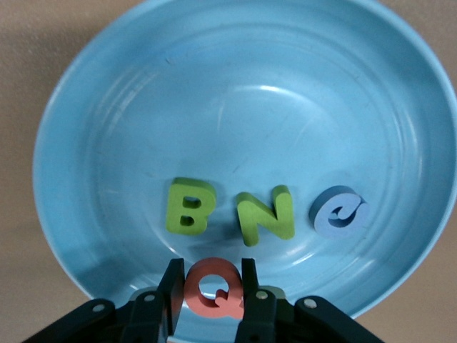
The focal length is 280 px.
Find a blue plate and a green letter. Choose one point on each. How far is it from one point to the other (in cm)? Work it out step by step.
Blue plate: pixel (253, 96), depth ≈ 13.0 cm
Green letter: pixel (254, 212), depth ≈ 14.8 cm
Gap across the image ≈ 5.7 cm
Depth gap = 14.8 − 13.0 = 1.8 cm
Distance = √(gap across the image² + depth gap²) = √(5.7² + 1.8²) = 6.0 cm
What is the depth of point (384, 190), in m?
0.152
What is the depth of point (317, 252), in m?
0.170
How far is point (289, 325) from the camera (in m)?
0.105
